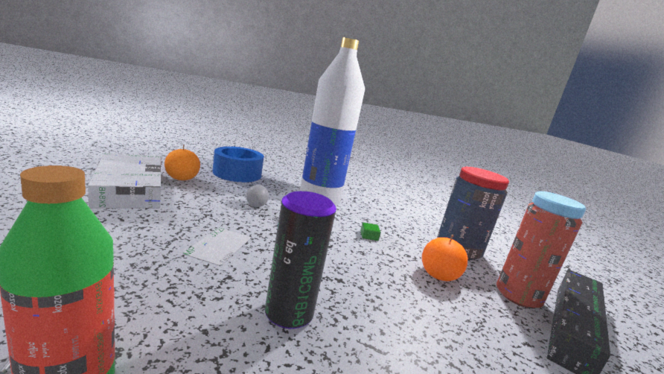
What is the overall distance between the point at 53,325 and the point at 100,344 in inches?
1.57

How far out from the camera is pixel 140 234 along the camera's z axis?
458mm

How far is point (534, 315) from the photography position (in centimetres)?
45.7

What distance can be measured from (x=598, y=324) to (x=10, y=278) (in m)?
0.54

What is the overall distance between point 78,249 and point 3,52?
8.143 feet

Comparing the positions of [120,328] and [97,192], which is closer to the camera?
[120,328]

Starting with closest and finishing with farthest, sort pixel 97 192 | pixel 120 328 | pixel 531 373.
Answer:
pixel 120 328 → pixel 531 373 → pixel 97 192

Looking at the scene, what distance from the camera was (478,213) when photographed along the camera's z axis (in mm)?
544

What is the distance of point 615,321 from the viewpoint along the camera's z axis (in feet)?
1.58

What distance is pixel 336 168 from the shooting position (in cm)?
65.3

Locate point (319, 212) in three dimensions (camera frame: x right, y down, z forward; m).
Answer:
(-0.011, 0.023, 0.307)

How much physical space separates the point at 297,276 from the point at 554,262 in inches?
13.42

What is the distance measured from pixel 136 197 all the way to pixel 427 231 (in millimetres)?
505

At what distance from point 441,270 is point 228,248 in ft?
0.96

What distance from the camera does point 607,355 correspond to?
0.35 m

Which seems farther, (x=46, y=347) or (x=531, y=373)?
(x=531, y=373)

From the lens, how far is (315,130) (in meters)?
0.64

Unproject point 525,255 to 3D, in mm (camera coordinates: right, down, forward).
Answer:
(257, 90, 455)

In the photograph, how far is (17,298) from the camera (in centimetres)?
19.8

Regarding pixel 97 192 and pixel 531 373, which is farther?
pixel 97 192

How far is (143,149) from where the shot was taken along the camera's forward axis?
0.79 meters

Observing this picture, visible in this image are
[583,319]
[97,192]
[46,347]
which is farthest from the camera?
[97,192]

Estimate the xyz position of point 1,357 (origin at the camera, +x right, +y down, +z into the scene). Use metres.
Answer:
(-0.254, 0.131, 0.263)
